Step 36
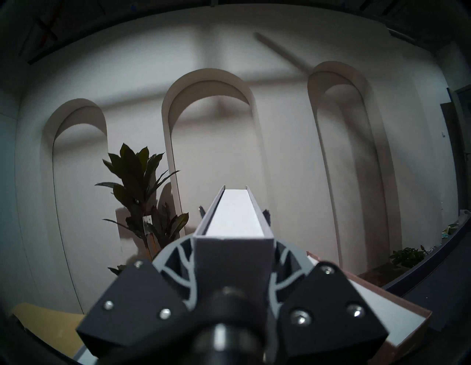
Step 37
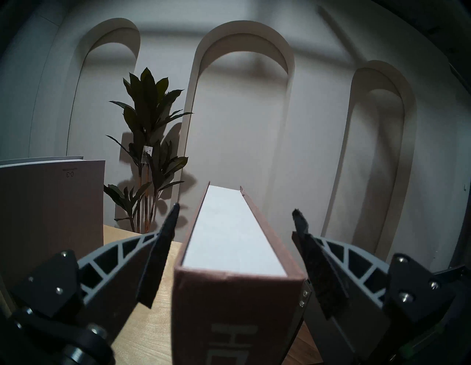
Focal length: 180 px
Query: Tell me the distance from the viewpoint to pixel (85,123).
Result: Around 1.55 m.
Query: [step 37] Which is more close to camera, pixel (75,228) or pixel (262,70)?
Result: Pixel (75,228).
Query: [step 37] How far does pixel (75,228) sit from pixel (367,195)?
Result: Around 2.06 m.
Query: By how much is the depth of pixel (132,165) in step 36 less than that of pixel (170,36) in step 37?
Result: 0.19 m.
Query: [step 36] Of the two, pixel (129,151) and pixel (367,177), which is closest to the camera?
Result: Pixel (129,151).
